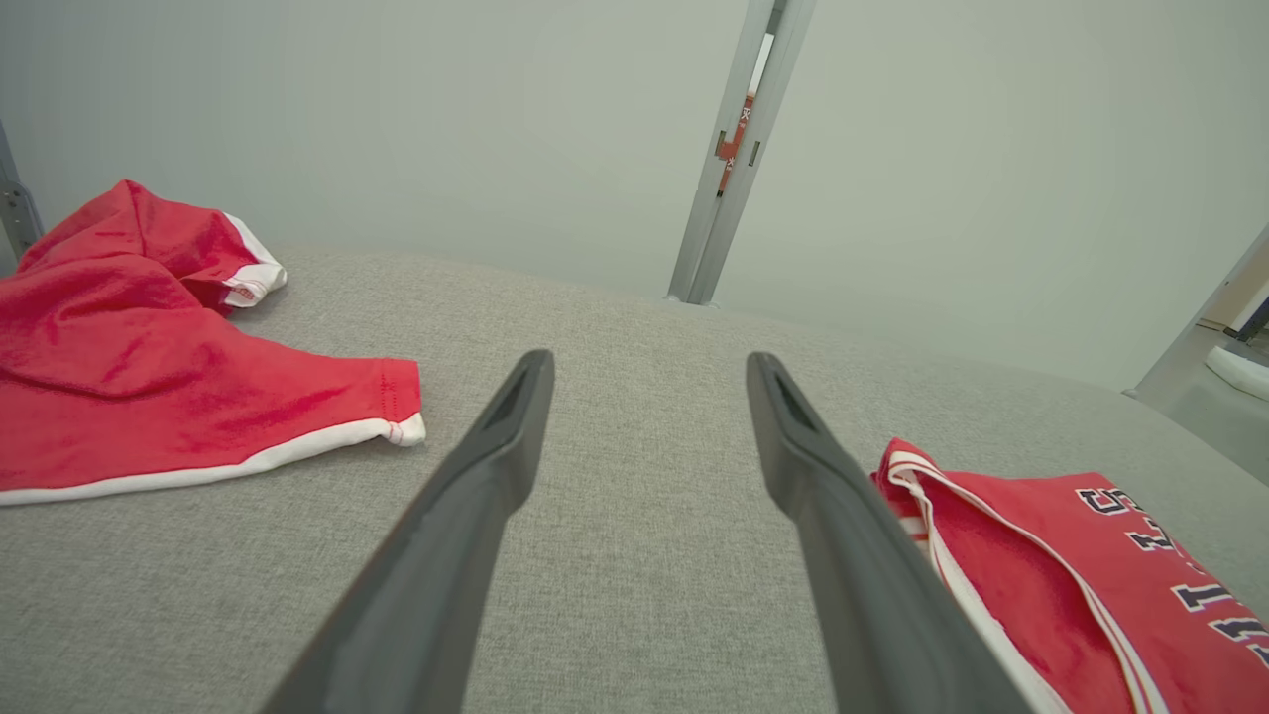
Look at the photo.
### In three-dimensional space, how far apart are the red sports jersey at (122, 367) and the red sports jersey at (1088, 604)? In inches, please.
approx. 19 inches

